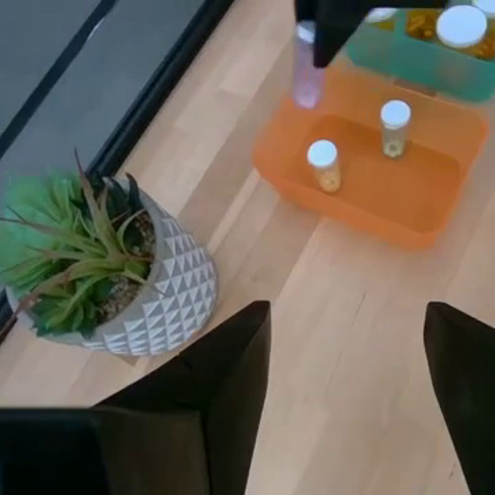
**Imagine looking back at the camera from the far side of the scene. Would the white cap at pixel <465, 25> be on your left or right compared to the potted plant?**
left

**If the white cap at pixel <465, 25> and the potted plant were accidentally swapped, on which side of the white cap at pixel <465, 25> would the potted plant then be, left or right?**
right

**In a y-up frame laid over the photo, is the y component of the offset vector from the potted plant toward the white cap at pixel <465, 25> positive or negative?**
positive

